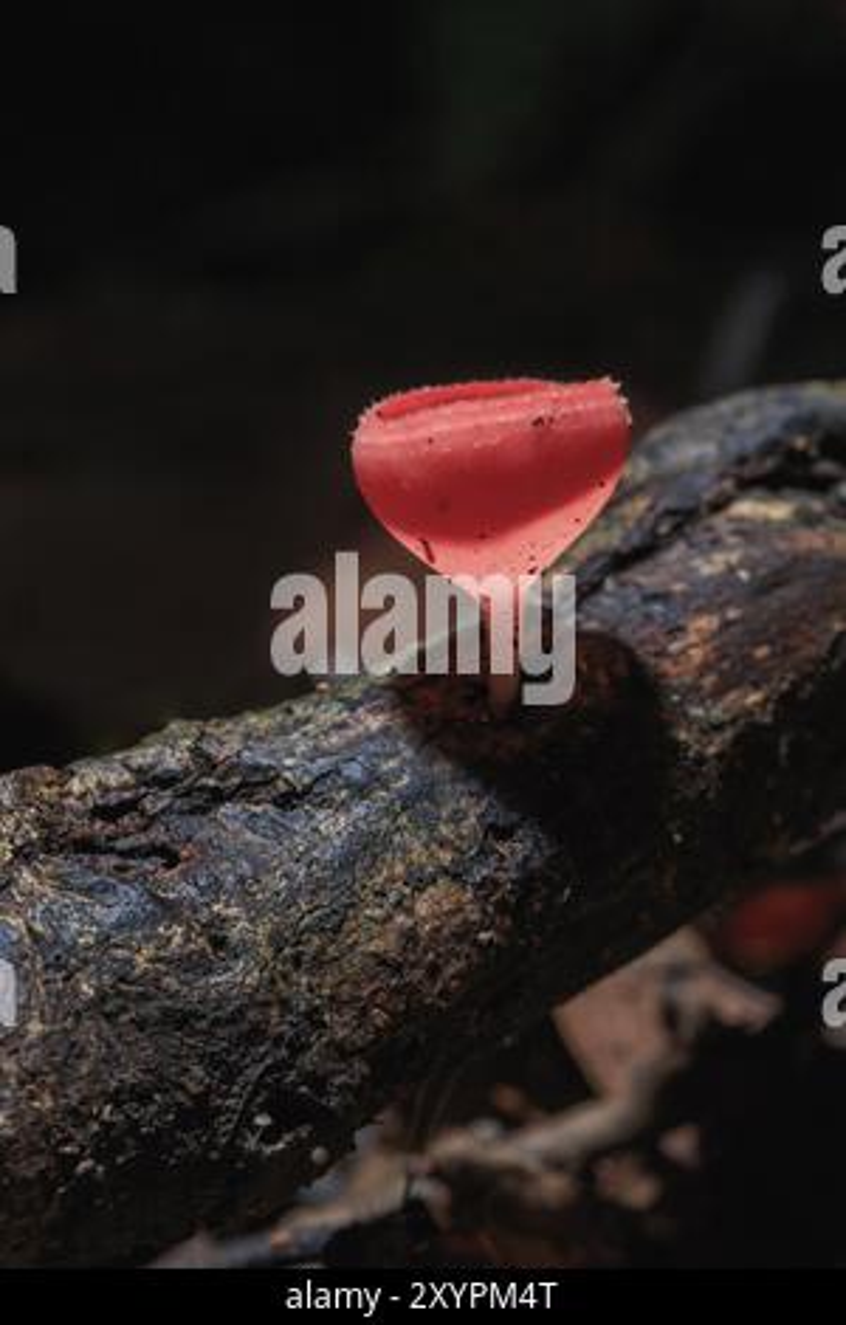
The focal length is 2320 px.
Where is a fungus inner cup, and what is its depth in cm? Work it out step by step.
Location: (492, 477)
Edge pixels: (373, 511), (627, 441)
Size in pixels = √((627 − 373)² + (511 − 441)²) = 263 px
True size ≈ 2.8 cm
Depth = focal length × true size ÷ size in pixels = 2320 × 2.8 ÷ 263 = 24.7 cm
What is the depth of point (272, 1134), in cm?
24.4
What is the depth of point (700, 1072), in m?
0.341
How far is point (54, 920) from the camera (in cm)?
23.8
